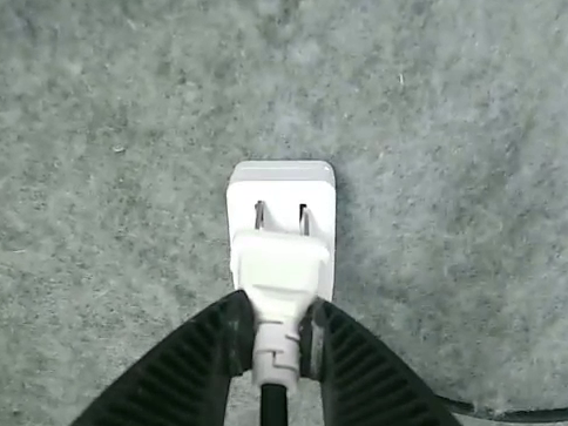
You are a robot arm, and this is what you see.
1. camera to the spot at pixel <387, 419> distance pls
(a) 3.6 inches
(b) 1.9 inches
a
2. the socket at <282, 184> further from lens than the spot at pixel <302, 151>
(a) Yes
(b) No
b
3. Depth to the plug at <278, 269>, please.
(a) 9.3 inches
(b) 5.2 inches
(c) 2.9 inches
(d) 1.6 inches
b
